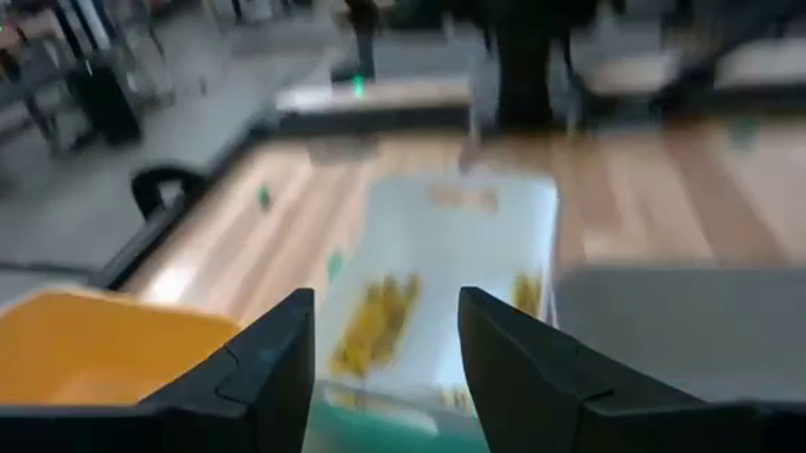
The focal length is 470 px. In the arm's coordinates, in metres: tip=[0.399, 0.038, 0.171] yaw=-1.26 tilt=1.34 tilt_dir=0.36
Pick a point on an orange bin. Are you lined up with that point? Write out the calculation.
Orange bin: pixel (78, 348)
Going straight down, the gripper lands: below the picture
Offset right in the picture ≈ -0.244 m
Offset up in the picture ≈ 0.158 m
Picture right, in the arm's axes = (cos(yaw), sin(yaw)) = (cos(-1.26), sin(-1.26)) = (0.306, -0.952)
Picture up, in the arm's axes = (-sin(yaw), cos(yaw)) = (0.952, 0.306)
Move = offset right · picture right + offset up · picture up = -0.244 · (0.306, -0.952) + 0.158 · (0.952, 0.306) = (0.076, 0.281) m
Goal = tip + move = (0.399, 0.038) + (0.076, 0.281) = (0.475, 0.319) m
Length of the move = √(0.076² + 0.281²) = 0.291 m
Lined up (within 0.02 m)? 0.291 ≥ 0.02, so no
